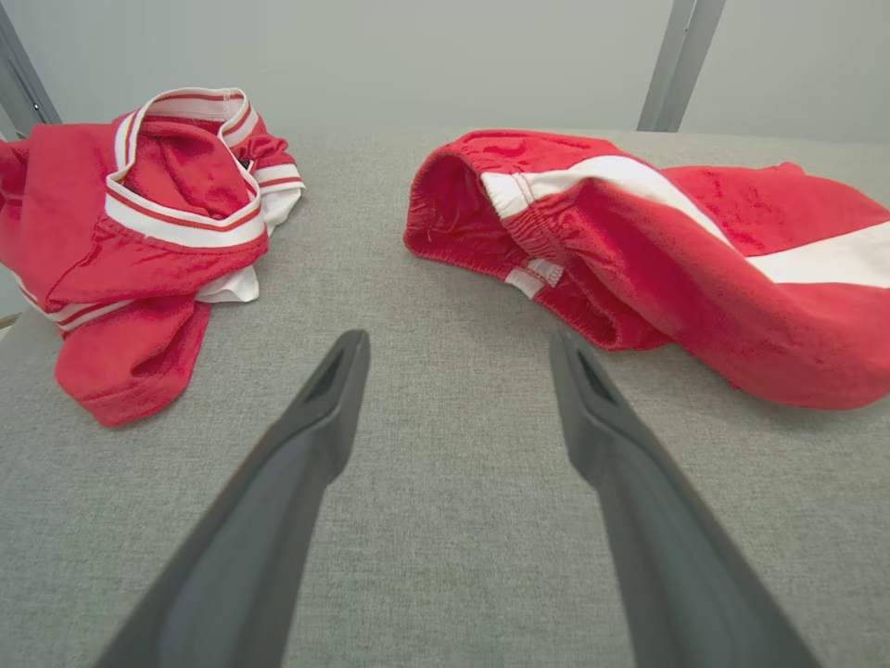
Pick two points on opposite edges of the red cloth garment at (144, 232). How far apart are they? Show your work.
True span: about 17.8 cm
Opposite edges: (27, 299), (287, 153)
Apparent span = sqrt((287 - 27)^2 + (299 - 153)^2) = 298 px
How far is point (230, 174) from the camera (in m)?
0.271
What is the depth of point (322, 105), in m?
0.726
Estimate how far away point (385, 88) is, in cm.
71.1
